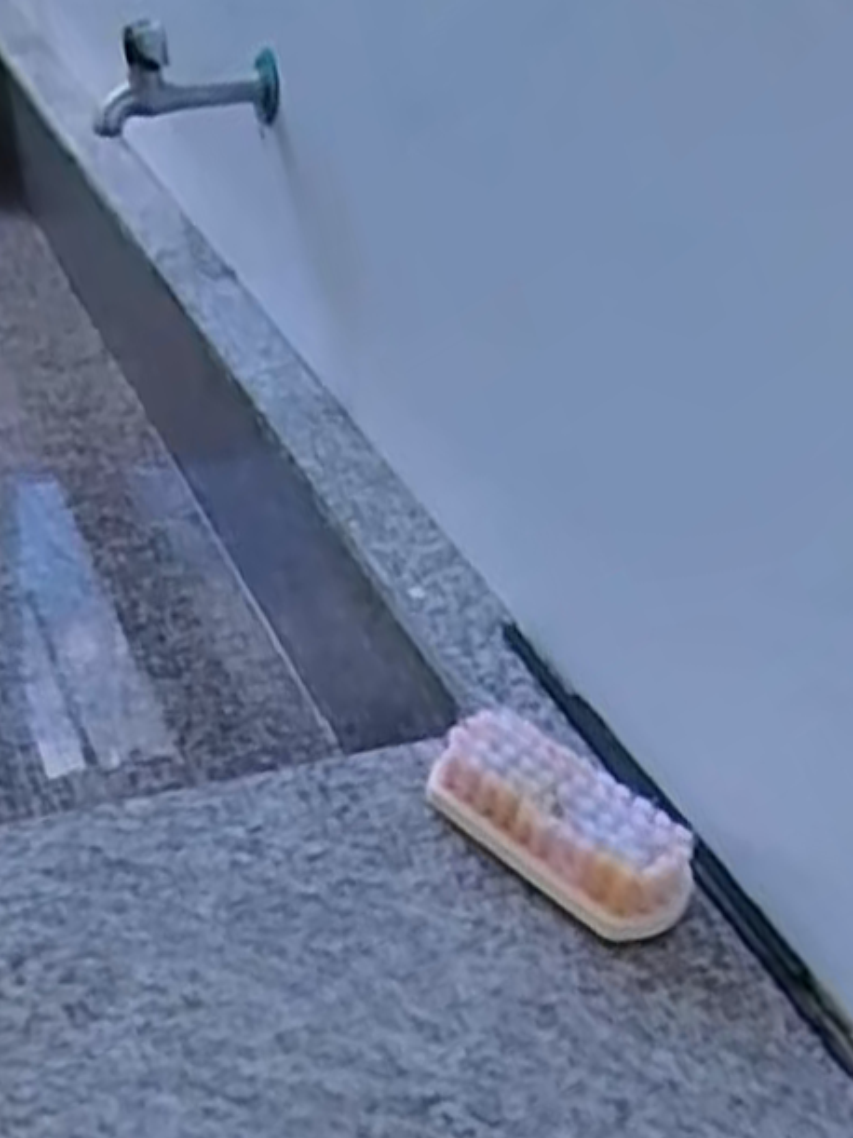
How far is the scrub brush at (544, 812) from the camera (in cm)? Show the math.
Edge pixels: (448, 731), (686, 911)
Real span across the view ~ 12.2 cm
Apparent span = sqrt((686 - 448)**2 + (911 - 731)**2) = 298 px
Focal length ~ 1410 px
Depth = focal length * real span / apparent span = 1410 * 12.2 / 298 = 57.7 cm
